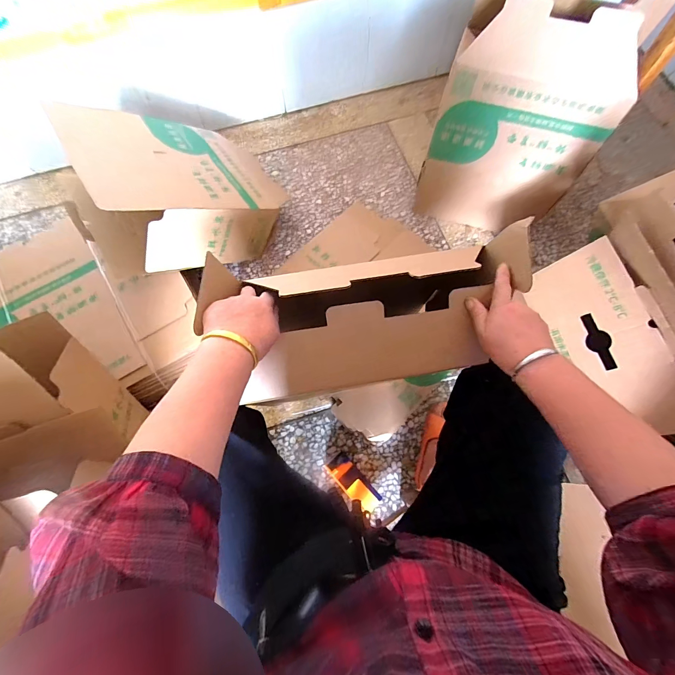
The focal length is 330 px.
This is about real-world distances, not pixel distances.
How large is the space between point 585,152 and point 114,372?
124.9 centimetres

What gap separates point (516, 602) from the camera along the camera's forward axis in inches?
9.49

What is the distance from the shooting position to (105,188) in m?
0.688

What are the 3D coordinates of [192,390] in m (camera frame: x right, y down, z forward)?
(-0.128, 0.046, 0.290)

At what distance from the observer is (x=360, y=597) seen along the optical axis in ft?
0.878

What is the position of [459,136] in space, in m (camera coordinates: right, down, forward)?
(0.312, -0.517, 0.844)

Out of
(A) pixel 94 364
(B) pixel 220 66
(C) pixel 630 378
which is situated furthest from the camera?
(B) pixel 220 66

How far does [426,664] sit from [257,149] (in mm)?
1460

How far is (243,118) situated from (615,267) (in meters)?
1.306

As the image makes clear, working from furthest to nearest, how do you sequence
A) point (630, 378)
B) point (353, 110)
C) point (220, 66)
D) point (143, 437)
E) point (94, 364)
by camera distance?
1. point (353, 110)
2. point (220, 66)
3. point (94, 364)
4. point (630, 378)
5. point (143, 437)

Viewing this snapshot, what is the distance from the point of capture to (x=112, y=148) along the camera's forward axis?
78.0cm

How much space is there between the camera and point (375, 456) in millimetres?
863

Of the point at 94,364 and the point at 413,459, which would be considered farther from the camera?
the point at 413,459

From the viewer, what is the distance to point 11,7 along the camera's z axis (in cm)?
82.7

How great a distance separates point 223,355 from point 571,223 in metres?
1.333

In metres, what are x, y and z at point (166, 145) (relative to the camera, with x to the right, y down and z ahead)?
(-0.455, -0.510, 0.873)

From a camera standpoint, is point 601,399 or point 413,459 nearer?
point 601,399

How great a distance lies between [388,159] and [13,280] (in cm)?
123.8

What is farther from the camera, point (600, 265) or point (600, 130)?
point (600, 130)

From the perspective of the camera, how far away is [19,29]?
0.864 meters

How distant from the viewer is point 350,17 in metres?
1.095

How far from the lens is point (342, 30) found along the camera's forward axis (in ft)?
3.668

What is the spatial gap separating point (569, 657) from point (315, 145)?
4.662 ft
